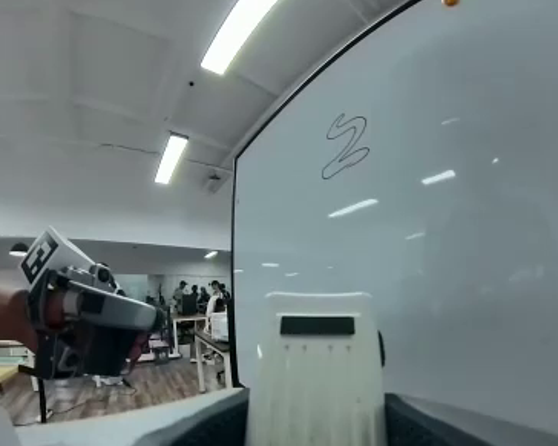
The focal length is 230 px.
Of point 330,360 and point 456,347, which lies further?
point 456,347

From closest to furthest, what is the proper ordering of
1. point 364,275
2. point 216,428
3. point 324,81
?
point 216,428
point 364,275
point 324,81

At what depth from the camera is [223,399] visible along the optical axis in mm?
72

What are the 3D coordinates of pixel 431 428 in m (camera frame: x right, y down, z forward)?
(0.043, 0.058, 0.041)

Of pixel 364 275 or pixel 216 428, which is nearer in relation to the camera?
pixel 216 428

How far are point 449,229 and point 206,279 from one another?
19.767 feet

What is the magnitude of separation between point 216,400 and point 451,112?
412 millimetres

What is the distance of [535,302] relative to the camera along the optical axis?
0.146 metres

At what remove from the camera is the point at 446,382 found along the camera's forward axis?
0.200m

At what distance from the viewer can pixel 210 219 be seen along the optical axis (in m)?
4.992

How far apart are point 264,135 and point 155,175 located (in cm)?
301.9

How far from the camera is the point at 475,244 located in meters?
0.220

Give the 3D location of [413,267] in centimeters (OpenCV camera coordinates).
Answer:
(18.7, 5.6, 28.6)

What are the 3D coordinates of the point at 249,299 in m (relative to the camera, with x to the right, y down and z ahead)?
(-0.099, 0.237, 0.707)

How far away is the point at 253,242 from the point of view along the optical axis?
2.400 ft

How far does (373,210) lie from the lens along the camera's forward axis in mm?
368

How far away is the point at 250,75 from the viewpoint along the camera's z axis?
265.2 cm

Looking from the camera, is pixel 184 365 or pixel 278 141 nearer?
pixel 278 141

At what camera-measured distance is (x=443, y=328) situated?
22.6cm

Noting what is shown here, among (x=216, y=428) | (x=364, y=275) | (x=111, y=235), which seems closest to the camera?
(x=216, y=428)

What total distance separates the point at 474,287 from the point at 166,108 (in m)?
3.847

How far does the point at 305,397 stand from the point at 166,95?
3.727 m

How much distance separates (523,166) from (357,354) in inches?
11.96
